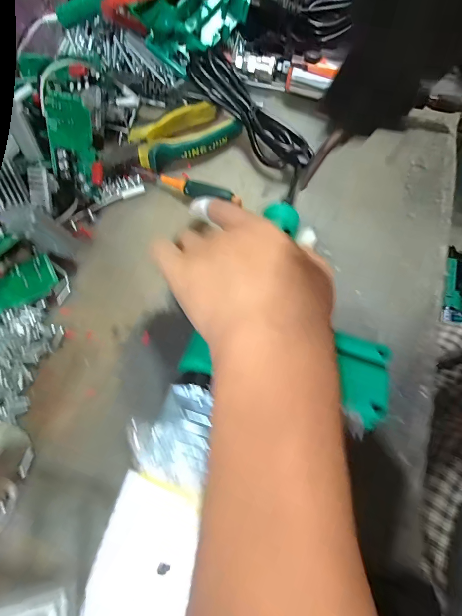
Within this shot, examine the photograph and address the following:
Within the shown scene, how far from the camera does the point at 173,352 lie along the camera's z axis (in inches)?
8.59

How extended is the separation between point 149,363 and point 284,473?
132 millimetres

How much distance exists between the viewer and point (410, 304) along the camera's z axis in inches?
10.02

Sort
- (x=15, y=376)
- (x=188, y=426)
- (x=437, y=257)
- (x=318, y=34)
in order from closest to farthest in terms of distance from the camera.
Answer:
(x=188, y=426), (x=15, y=376), (x=437, y=257), (x=318, y=34)

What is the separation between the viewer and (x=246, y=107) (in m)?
0.31

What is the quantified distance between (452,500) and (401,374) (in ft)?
0.39

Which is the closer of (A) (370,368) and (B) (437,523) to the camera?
(A) (370,368)

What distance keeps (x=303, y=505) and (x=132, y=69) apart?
42.5 centimetres

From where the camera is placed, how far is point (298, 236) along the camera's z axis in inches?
9.68

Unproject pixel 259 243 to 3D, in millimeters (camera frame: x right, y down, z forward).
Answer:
(16, -36, 181)

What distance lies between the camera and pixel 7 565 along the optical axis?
17.3cm

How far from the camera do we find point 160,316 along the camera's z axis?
233 mm

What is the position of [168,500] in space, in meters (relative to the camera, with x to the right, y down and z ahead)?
(-0.032, 0.097, 0.162)

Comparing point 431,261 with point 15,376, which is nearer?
point 15,376

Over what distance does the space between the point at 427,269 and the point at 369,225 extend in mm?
63

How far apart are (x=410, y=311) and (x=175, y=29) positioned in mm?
369

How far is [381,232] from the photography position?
0.29 meters

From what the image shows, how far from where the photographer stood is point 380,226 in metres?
0.30

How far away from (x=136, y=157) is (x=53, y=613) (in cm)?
31.6

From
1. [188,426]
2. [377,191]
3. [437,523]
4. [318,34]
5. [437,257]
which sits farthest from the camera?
[318,34]

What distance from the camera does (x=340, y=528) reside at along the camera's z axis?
0.340 ft

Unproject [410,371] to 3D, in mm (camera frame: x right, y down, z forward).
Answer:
(128, 45, 230)

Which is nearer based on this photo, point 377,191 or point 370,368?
point 370,368
